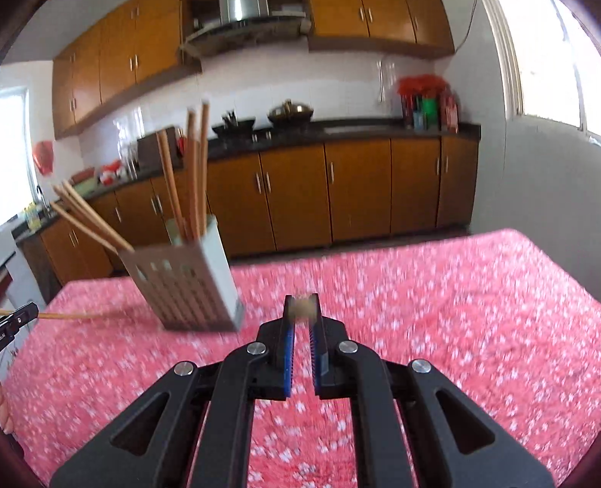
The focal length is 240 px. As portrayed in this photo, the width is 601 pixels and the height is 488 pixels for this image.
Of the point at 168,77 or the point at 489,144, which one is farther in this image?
the point at 168,77

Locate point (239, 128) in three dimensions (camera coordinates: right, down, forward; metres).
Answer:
(-0.394, -0.741, 1.359)

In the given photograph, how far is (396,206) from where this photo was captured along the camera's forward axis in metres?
1.466

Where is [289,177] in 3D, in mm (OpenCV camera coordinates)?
(-64, -391, 1350)

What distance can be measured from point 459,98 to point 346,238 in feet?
4.875

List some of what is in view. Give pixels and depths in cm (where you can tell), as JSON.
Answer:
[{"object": "chopstick", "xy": [302, 311]}, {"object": "holder", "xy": [183, 285], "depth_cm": 25.0}]

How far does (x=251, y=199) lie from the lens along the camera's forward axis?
140.6 cm

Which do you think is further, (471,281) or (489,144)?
(489,144)

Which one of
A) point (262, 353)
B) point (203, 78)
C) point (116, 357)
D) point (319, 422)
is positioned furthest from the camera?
point (203, 78)

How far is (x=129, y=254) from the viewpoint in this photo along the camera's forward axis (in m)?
0.224

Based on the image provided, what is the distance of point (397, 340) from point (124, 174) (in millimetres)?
2375

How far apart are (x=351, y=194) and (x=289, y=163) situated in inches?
16.88

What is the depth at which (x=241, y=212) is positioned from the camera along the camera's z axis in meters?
1.446

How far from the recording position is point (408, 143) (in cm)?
126.0

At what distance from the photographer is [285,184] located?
137.1 cm

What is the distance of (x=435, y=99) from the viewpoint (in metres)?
1.355

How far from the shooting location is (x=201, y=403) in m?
0.062

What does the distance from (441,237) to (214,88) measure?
83.60 inches
